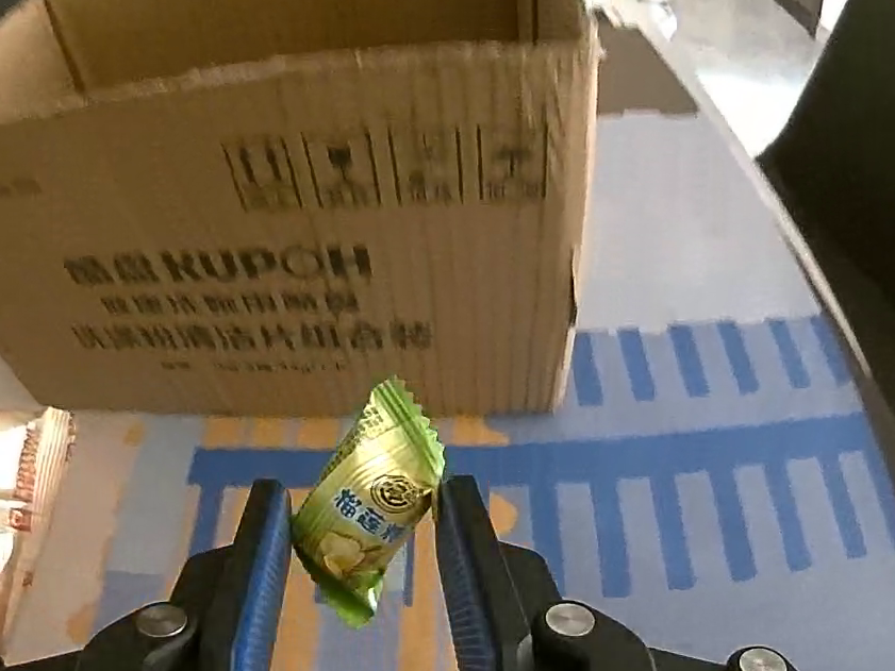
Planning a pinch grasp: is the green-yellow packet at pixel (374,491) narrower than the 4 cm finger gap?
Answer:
yep
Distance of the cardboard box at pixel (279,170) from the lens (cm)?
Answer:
The cardboard box at pixel (279,170) has a depth from the camera of 16.5 cm.
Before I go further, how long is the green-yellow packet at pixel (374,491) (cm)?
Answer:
The maximum extent of the green-yellow packet at pixel (374,491) is roughly 3.8 cm.
